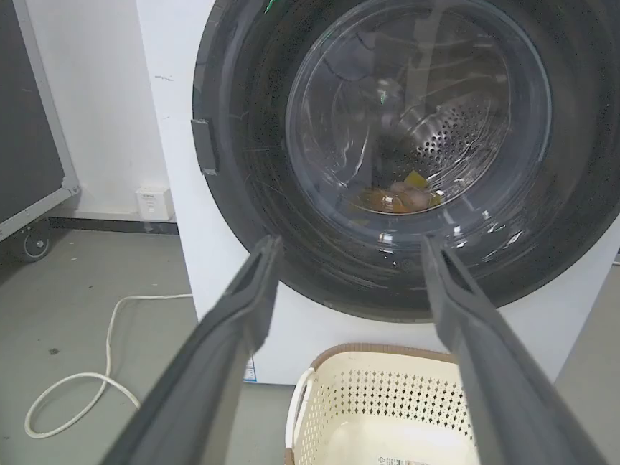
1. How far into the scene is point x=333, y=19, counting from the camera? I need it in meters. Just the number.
0.355
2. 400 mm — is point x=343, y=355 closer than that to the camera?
No
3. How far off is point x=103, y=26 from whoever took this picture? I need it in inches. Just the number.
36.1
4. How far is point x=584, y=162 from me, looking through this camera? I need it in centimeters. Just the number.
34.4
